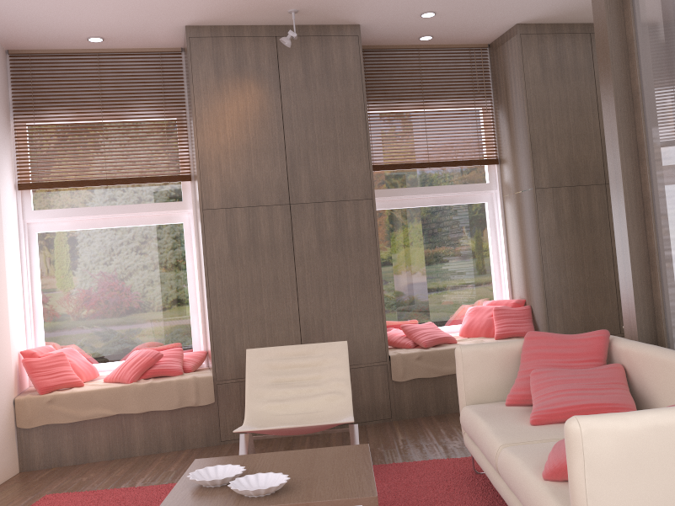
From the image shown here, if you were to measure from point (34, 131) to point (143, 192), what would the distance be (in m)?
0.98

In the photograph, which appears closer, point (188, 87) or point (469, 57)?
point (188, 87)

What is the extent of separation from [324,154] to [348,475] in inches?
131

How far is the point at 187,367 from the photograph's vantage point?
5.93 meters

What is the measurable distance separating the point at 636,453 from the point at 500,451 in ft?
3.64

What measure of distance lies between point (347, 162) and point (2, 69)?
279 centimetres

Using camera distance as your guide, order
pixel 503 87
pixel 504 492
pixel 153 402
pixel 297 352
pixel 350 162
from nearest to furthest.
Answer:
pixel 504 492
pixel 297 352
pixel 153 402
pixel 350 162
pixel 503 87

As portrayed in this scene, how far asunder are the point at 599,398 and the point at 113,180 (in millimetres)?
4260

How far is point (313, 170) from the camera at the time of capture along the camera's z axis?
5.96 meters

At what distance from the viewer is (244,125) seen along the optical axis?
5858mm

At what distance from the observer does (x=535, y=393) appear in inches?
148

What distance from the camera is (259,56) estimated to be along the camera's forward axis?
5.90 meters

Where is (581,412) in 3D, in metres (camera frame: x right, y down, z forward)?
(1.13, 0.74, 3.48)

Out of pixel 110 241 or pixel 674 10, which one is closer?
pixel 674 10

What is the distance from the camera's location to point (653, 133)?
4038mm

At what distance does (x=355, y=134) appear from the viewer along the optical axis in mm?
6051

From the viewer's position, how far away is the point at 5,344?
534 cm

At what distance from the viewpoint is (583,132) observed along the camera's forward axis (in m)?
6.51

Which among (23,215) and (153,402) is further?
(23,215)

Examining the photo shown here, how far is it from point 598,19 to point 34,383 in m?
4.55

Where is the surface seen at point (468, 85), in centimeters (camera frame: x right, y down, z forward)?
(122, -157, 693)

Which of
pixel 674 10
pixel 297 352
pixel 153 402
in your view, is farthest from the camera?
pixel 153 402

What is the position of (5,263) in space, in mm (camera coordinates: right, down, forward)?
(-2402, 78, 5442)
